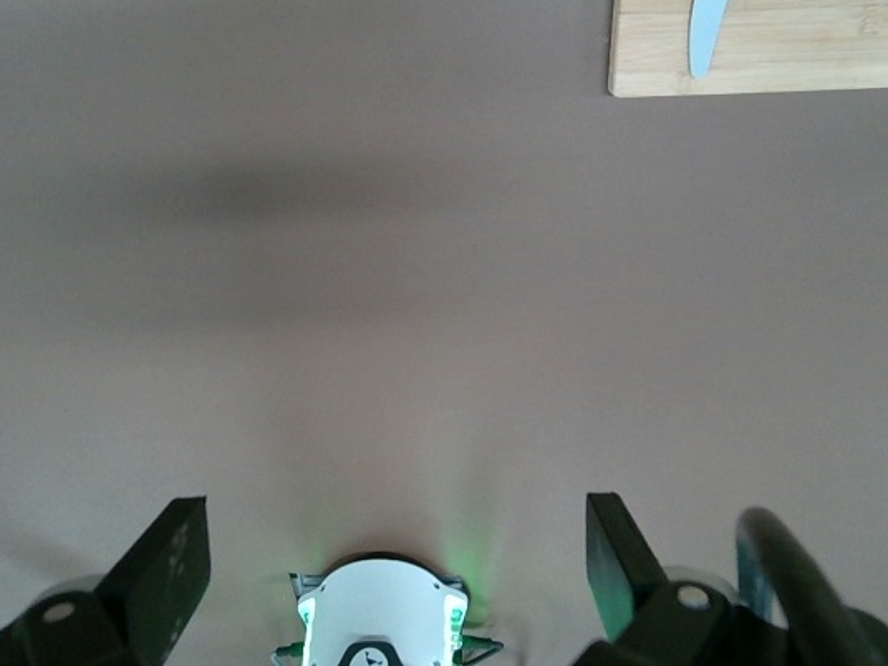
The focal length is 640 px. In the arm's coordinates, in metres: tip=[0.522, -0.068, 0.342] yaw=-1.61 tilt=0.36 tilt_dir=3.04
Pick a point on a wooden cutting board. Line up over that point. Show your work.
Wooden cutting board: at (805, 27)
Where the gripper would land: (431, 135)
Offset right in the image ≈ 0.253 m
Offset up in the image ≈ 0.076 m
Image right, in the arm's axes = (cos(yaw), sin(yaw)) = (cos(-1.61), sin(-1.61)) = (-0.039, -0.999)
Image up, in the arm's axes = (-sin(yaw), cos(yaw)) = (0.999, -0.039)
Move = offset right × image right + offset up × image up = 0.253 × (-0.039, -0.999) + 0.076 × (0.999, -0.039) = (0.066, -0.256) m
New position = tip + move = (0.522, -0.068) + (0.066, -0.256) = (0.588, -0.324) m
Distance to move = √(0.066² + (-0.256)²) = 0.264 m
Lined up before moving (within 0.02 m)? 0.264 ≥ 0.02, so no
